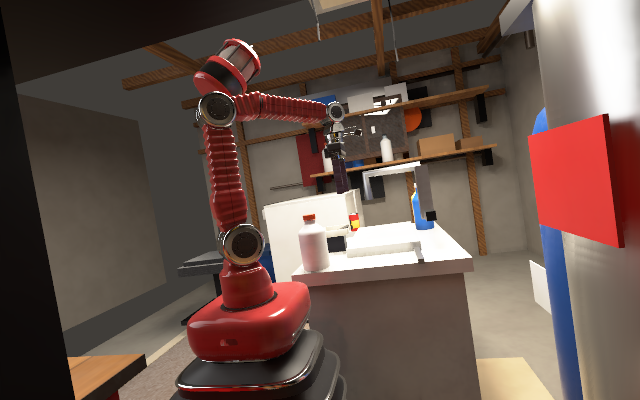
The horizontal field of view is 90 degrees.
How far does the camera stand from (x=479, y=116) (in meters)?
3.780

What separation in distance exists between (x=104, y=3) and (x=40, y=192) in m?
4.373

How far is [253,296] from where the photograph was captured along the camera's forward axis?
3.011 feet

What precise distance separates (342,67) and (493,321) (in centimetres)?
310.9

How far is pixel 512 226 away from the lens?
394.0cm

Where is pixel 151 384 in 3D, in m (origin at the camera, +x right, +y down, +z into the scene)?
(-1.125, 1.232, 2.129)

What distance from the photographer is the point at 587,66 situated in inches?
25.15

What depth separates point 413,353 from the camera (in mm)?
1193

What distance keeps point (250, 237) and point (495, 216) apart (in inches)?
152.24

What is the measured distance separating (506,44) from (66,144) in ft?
17.770

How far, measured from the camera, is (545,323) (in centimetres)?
216.7

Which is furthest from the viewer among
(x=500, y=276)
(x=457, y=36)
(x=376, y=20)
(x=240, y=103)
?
(x=457, y=36)

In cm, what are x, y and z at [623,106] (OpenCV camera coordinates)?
(56.4, -17.4, 59.3)

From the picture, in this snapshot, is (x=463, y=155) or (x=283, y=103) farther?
(x=463, y=155)

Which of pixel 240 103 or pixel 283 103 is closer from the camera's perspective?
pixel 240 103

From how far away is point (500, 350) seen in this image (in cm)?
194.2

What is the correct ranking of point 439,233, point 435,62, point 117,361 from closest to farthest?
point 117,361 < point 439,233 < point 435,62

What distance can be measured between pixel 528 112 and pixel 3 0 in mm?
4020

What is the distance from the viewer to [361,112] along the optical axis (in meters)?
3.796

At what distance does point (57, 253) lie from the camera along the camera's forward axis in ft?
12.068

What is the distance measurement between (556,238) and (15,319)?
127.8 centimetres

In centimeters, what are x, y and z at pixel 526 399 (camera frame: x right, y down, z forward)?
(96.8, 93.5, 149.5)

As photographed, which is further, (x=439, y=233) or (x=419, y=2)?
(x=419, y=2)
